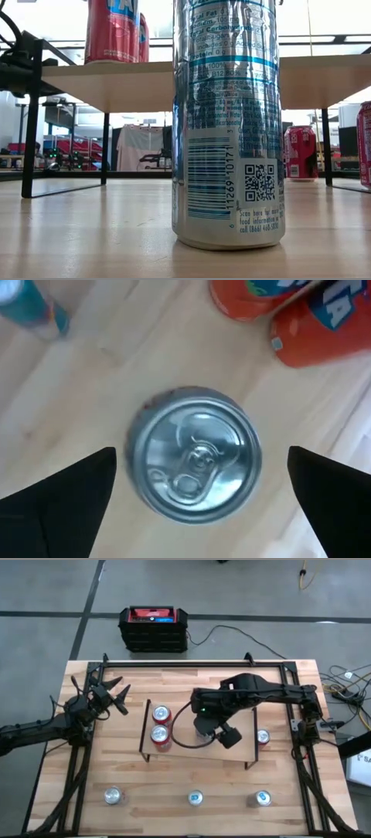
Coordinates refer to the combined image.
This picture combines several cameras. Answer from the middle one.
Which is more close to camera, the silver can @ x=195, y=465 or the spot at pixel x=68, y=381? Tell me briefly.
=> It looks like the silver can @ x=195, y=465 is nearer.
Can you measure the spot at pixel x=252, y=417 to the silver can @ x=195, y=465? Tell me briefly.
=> I get 8.4 cm.
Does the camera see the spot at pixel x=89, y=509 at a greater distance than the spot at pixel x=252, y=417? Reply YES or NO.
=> NO
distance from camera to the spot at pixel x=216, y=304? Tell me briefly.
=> About 21.9 cm from the camera.
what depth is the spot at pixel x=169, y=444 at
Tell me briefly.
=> Approximately 18.6 cm.
